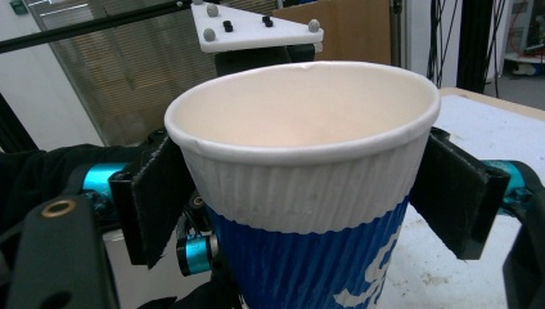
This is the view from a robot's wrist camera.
* **distance from camera to the spot at pixel <477, 149>:** 41.7 cm
* **the spot at pixel <388, 240> depth from viewpoint:** 7.6 cm
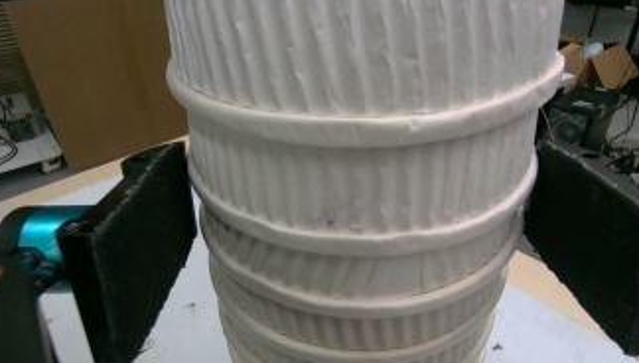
* **distance from camera to the spot at pixel <68, 194>:** 60.5 cm
* **the spot at pixel <119, 294> depth from viewpoint:** 7.2 cm
